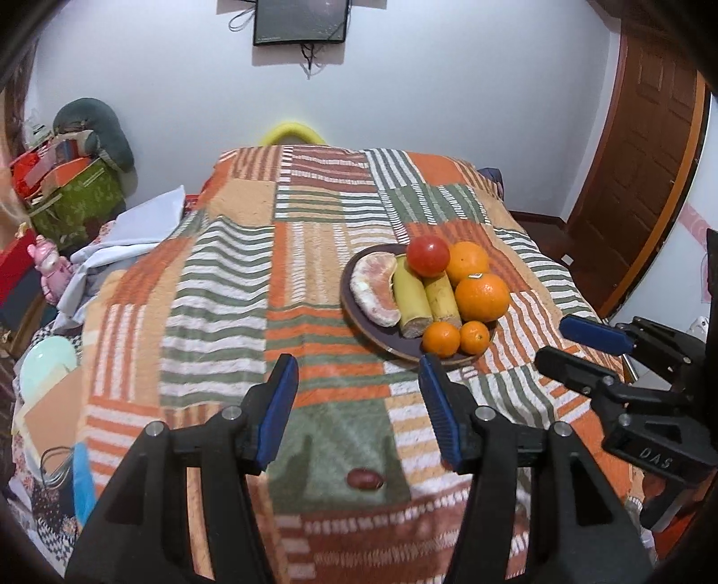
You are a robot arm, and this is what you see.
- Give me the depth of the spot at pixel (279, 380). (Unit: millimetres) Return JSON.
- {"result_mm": 94}
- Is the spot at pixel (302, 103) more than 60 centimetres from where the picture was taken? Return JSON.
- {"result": true}
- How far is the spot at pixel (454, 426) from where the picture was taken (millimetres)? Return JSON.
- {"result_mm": 72}
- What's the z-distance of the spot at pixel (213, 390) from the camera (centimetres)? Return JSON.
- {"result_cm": 21.9}
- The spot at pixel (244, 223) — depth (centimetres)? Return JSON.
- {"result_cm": 40.2}
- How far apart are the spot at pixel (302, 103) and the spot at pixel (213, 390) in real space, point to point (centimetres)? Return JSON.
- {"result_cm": 126.3}
